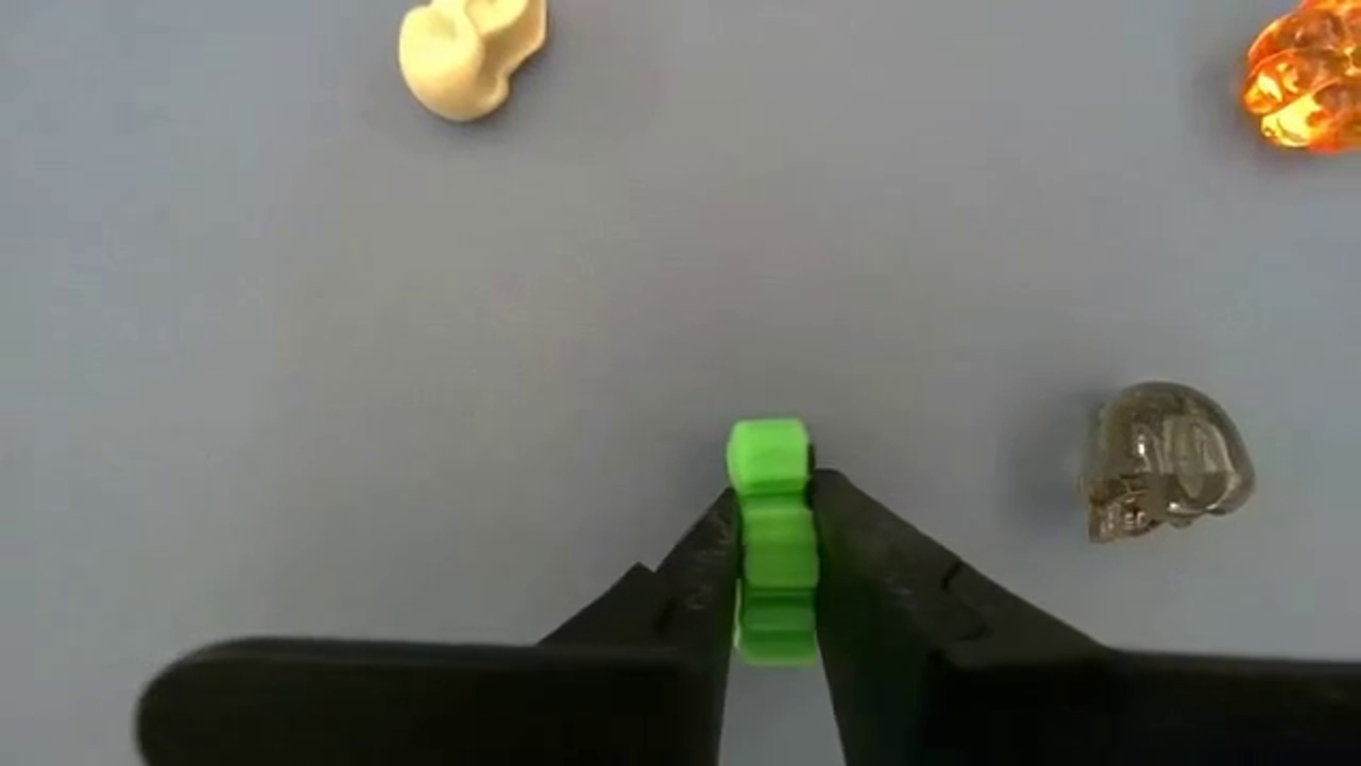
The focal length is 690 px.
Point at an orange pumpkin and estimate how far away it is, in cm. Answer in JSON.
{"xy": [1308, 75], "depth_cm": 10.1}
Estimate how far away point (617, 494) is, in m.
0.105
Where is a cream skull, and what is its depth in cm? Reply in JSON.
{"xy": [473, 54], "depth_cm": 9.2}
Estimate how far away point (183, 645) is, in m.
0.106
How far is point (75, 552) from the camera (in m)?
0.105
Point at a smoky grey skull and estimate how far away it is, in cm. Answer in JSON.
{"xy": [1164, 456], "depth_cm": 9.4}
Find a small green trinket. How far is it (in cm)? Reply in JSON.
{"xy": [770, 535], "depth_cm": 9.1}
